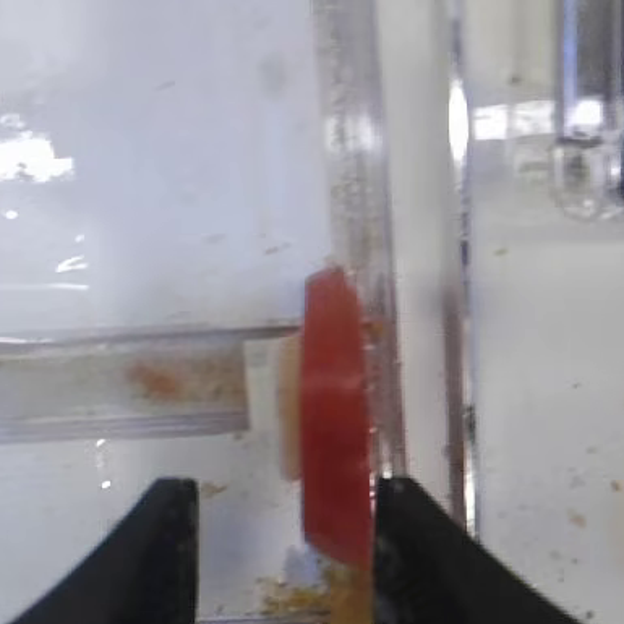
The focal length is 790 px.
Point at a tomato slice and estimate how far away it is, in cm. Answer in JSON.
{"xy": [334, 401], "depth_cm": 18.5}
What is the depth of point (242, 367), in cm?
25.9
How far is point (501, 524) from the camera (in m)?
0.265
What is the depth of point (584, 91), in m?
0.225
